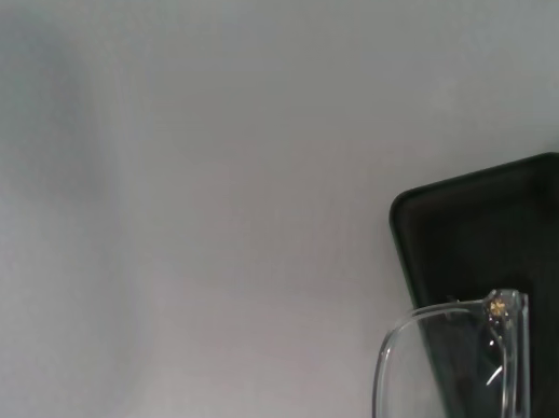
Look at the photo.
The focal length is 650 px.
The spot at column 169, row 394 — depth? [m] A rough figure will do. It's about 0.23 m away.
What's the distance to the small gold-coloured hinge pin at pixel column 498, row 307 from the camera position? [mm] Its depth is about 213 mm.
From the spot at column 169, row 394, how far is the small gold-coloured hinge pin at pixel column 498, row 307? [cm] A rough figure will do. Straight line: 11 cm.
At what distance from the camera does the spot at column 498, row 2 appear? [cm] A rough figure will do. Maybe 25 cm.
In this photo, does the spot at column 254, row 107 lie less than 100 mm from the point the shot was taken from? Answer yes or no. no
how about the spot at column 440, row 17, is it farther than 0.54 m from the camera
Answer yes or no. no
